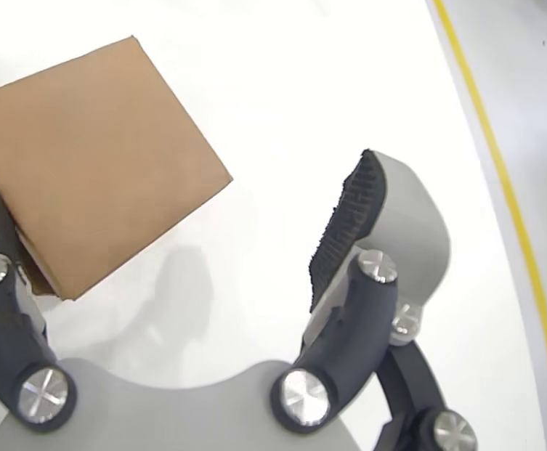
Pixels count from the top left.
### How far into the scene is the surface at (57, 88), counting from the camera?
10.8 cm

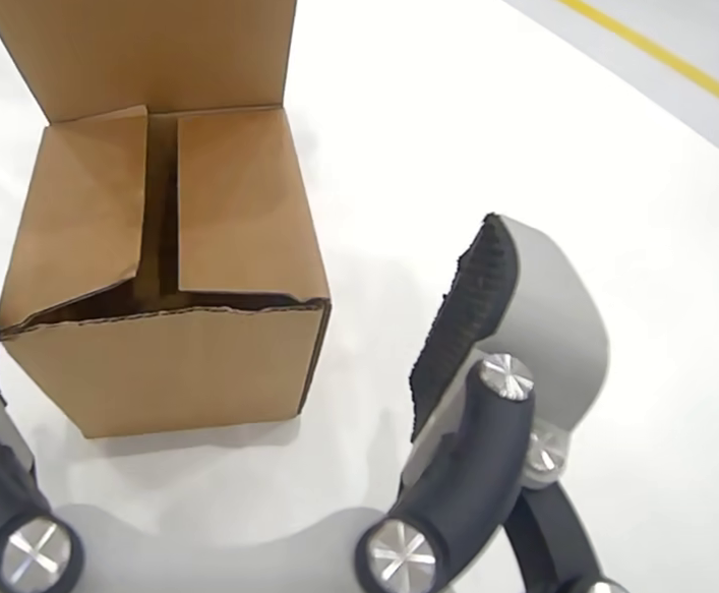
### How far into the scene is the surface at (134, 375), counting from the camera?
13.2 cm

